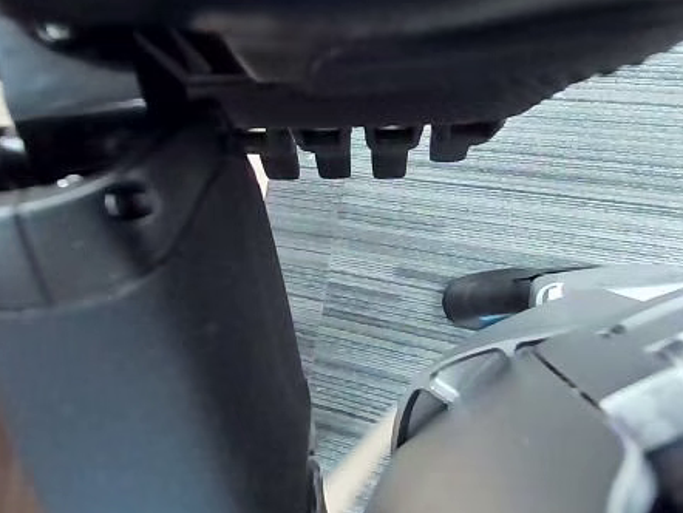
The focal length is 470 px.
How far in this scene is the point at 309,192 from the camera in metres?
0.656

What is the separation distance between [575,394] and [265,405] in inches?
2.77

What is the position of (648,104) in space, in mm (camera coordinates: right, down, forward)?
(365, -181, 543)

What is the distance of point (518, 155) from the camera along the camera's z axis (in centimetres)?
58.1

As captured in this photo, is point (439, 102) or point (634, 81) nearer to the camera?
point (439, 102)

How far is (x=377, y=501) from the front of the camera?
10.6 centimetres

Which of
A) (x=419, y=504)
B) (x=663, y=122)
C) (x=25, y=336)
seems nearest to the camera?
(x=25, y=336)

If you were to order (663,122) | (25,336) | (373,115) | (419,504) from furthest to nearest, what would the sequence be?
(663,122), (419,504), (373,115), (25,336)

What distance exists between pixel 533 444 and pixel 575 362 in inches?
1.09

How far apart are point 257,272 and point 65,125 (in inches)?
1.19

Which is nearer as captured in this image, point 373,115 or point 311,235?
point 373,115

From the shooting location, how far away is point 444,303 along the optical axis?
58.9 cm

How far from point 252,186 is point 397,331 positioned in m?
0.554

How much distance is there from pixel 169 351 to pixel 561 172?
1.964 feet

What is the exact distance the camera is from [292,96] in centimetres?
6.5

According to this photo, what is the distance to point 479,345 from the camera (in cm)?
15.9

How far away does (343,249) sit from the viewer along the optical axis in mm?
636

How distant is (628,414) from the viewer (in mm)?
91

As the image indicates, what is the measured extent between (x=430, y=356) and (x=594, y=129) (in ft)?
1.128

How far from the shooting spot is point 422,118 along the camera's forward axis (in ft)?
0.248

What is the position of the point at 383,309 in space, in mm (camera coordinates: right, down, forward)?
(56, 69, 615)

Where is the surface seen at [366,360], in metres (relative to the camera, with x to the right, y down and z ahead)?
(0.034, 0.136, 0.616)

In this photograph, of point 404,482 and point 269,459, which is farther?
point 404,482
